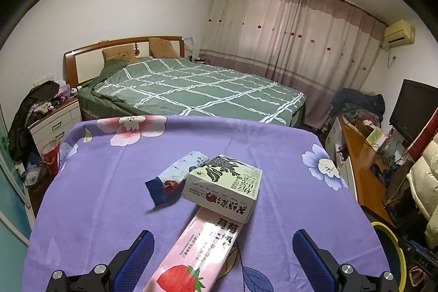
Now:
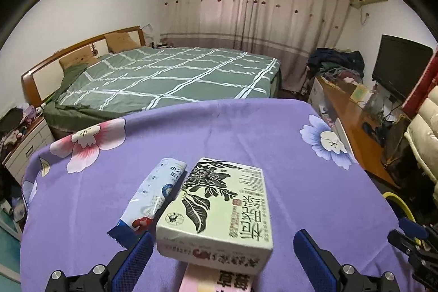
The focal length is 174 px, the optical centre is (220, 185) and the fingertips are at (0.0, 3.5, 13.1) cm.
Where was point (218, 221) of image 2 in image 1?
[226, 181]
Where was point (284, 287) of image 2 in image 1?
[263, 256]
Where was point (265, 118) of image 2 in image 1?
[276, 140]
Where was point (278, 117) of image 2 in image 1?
[286, 142]
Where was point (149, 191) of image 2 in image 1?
[179, 168]
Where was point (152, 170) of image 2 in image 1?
[183, 156]
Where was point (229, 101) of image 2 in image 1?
[250, 122]
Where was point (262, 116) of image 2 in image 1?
[274, 139]
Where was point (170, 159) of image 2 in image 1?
[197, 152]
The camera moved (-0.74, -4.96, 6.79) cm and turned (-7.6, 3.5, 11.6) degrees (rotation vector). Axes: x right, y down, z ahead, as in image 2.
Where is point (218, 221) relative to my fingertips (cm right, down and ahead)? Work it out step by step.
Same point in image 1: (226, 181)
Lens distortion: small
Without the rotation = (226, 181) rotated by (7.6, -3.5, -11.6) degrees = (212, 158)
Shift in y = 158 - 221 = -63 px
Pixels from centre = 158 - 185 = -27 px
Depth = (focal length · move down - pixels from centre · move ahead) / shift = (174 · (-4.96) - (-27) · 6.79) / (-63) = (-863.04 - (-183.33)) / (-63) = -679.71 / (-63) = 10.8 cm
Right of the camera = (x - centre x) · depth / focal length = (218 - 220) · 10.8 / 174 = -0.1 cm
Down from the camera = (y - centre y) · depth / focal length = (221 - 185) · 10.8 / 174 = 2.2 cm
Offset = (right, down, depth) - fingertips = (-0.1, 2.2, 10.8) - (0.0, 3.5, 13.1) = (-0.1, -1.3, -2.3) cm
If I closed now, would that point be between the fingertips? maybe
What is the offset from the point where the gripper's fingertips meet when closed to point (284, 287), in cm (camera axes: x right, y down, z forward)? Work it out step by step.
Same point in image 1: (263, 256)
Lens distortion: too large to triangulate
Estimated depth ≈ 13.8 cm
Right of the camera ≈ 6.1 cm
Down from the camera ≈ 9.8 cm
Offset = (right, down, depth) - fingertips = (6.1, 9.8, 13.8) - (0.0, 3.5, 13.1) = (6.1, 6.3, 0.7) cm
If I closed now, would that point be between the fingertips? no
